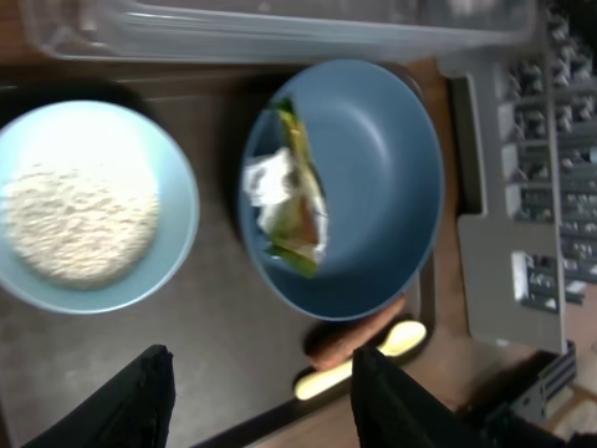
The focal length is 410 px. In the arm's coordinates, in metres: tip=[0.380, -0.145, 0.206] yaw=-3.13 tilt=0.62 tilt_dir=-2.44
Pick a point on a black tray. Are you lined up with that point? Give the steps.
Black tray: pixel (41, 355)
Going straight down, the gripper lands at: (114, 255)
Offset right in the image ~ -0.043 m
Offset up in the image ~ -0.067 m
Image right, in the arm's axes = (cos(yaw), sin(yaw)) = (cos(-3.13), sin(-3.13)) = (-1.000, -0.012)
Image up, in the arm's axes = (-sin(yaw), cos(yaw)) = (0.012, -1.000)
Move = offset right * image right + offset up * image up = -0.043 * (-1.000, -0.012) + (-0.067) * (0.012, -1.000) = (0.042, 0.068) m
Target = tip + move = (0.380, -0.145) + (0.042, 0.068) = (0.422, -0.077) m
Length of the move = sqrt(0.042**2 + 0.068**2) = 0.080 m
Lined up (within 0.02 m)? 0.080 >= 0.02, so no
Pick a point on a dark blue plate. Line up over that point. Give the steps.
Dark blue plate: pixel (376, 151)
Going straight down, the gripper lands at: (114, 255)
Offset right in the image ~ 0.231 m
Offset up in the image ~ 0.081 m
Image right, in the arm's axes = (cos(yaw), sin(yaw)) = (cos(-3.13), sin(-3.13)) = (-1.000, -0.012)
Image up, in the arm's axes = (-sin(yaw), cos(yaw)) = (0.012, -1.000)
Move = offset right * image right + offset up * image up = 0.231 * (-1.000, -0.012) + 0.081 * (0.012, -1.000) = (-0.230, -0.084) m
Target = tip + move = (0.380, -0.145) + (-0.230, -0.084) = (0.150, -0.229) m
Length of the move = sqrt((-0.230)**2 + (-0.084)**2) = 0.245 m
Lined up to begin with (within 0.02 m)? 0.245 >= 0.02, so no
